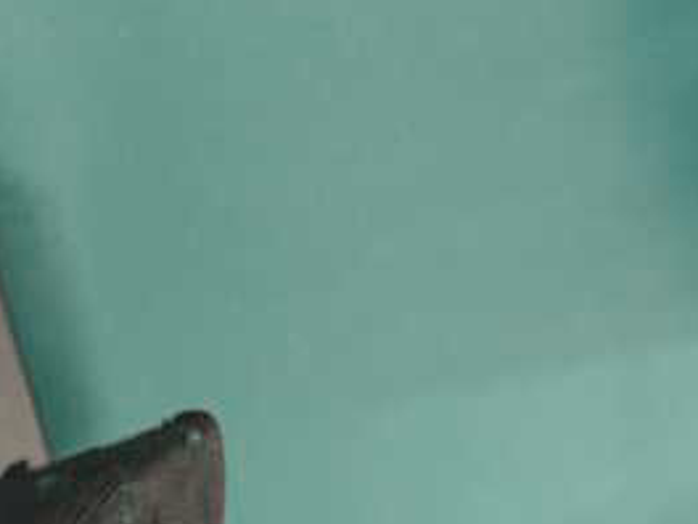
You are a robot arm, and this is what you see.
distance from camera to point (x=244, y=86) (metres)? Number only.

0.389

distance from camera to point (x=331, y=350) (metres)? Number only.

0.413

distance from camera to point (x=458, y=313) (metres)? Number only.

0.412

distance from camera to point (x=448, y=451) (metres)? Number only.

0.425

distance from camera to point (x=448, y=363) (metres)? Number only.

0.417

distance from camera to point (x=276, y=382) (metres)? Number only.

0.415

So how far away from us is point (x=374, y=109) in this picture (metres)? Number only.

0.393

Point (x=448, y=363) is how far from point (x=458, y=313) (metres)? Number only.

0.014

